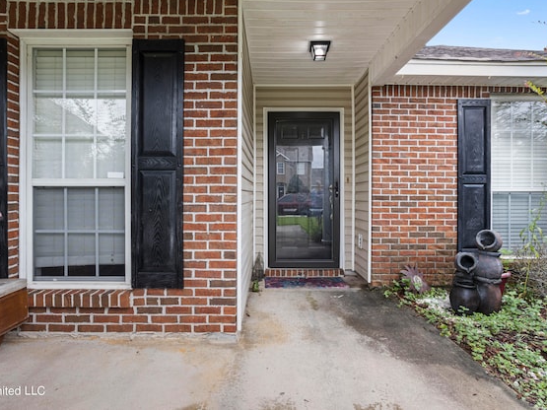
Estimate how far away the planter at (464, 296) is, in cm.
277.9
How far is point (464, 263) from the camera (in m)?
2.834
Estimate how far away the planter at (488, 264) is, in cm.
278.1
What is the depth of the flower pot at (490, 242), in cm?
288.9
